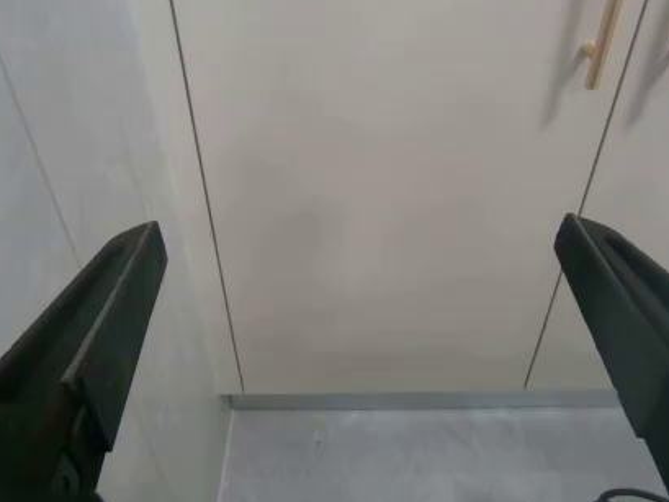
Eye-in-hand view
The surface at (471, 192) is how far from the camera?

54.3 cm from the camera.

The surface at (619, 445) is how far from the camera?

77.3 cm from the camera.

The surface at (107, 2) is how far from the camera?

35.2 cm from the camera.

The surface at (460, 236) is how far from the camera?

57.6 cm from the camera.

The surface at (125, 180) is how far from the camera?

38.1 cm from the camera.

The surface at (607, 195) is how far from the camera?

55.9 cm from the camera.

